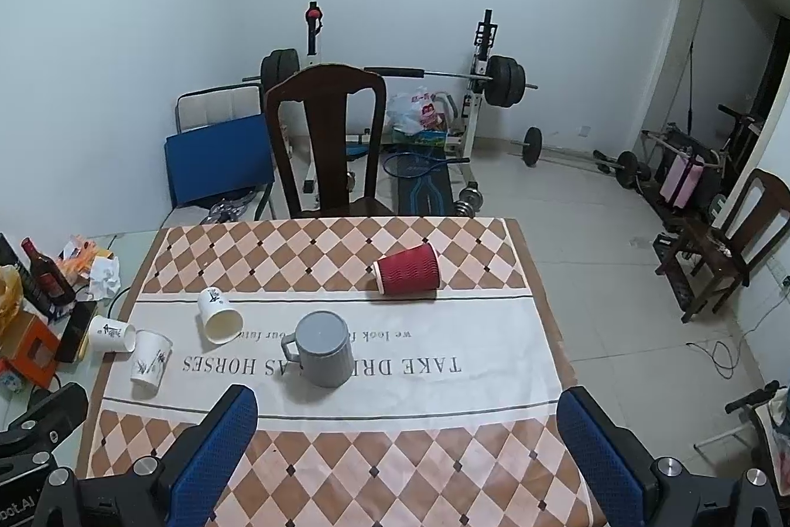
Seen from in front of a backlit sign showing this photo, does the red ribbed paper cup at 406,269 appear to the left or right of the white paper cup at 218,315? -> Right
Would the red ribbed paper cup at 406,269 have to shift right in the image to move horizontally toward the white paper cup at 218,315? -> No
